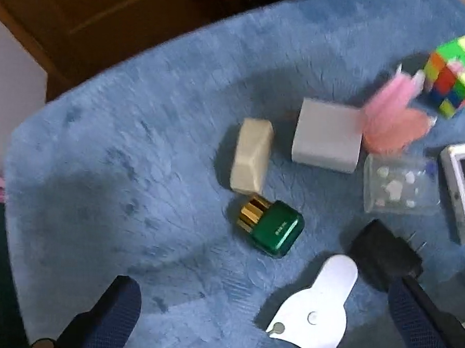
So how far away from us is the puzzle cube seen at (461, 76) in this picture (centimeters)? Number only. 23.5
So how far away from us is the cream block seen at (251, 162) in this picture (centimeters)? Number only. 24.1
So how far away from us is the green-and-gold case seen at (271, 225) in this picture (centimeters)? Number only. 23.1
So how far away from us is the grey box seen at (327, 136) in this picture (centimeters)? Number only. 25.4
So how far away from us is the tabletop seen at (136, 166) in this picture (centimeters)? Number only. 29.1
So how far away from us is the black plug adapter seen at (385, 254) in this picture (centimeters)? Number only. 22.9
